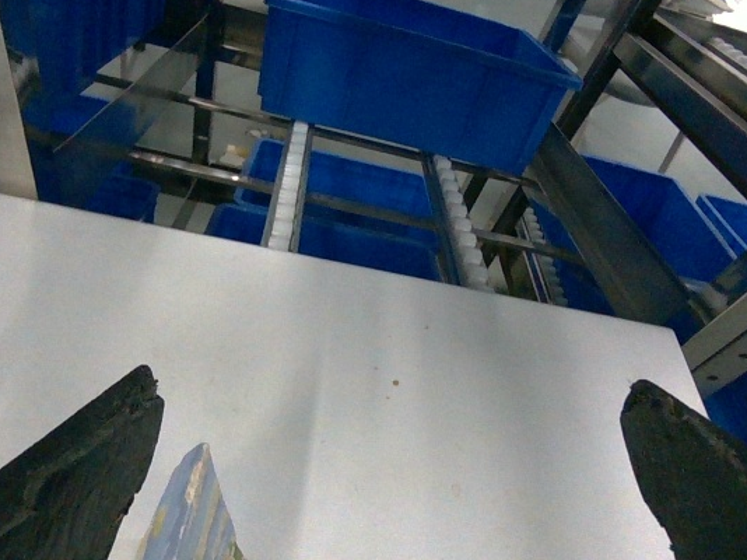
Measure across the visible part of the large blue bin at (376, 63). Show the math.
Actual span ≈ 43.4 cm
Edges: (266, 34), (554, 111)
Apparent span = √((554 − 266)² + (111 − 34)²) = 298 px
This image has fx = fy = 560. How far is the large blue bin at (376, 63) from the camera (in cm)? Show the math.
Depth = focal length × actual span ÷ apparent span = 560 × 43.4 ÷ 298 = 81.6 cm
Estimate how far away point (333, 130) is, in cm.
93.7
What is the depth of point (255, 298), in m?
0.441
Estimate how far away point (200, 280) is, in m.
0.441
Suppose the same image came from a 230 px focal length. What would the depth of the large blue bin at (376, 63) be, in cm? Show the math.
Depth = focal length × actual span ÷ apparent span = 230 × 43.4 ÷ 298 = 33.5 cm
